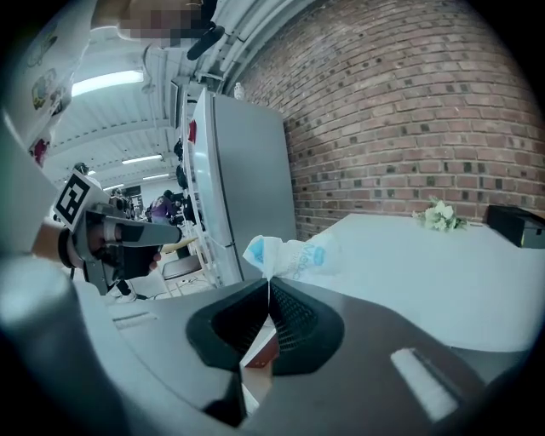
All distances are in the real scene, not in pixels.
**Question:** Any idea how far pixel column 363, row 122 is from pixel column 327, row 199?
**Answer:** Approx. 49.5 centimetres

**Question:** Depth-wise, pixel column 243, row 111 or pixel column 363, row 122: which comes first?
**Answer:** Pixel column 363, row 122

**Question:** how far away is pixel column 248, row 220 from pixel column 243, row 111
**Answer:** Approx. 65.0 centimetres

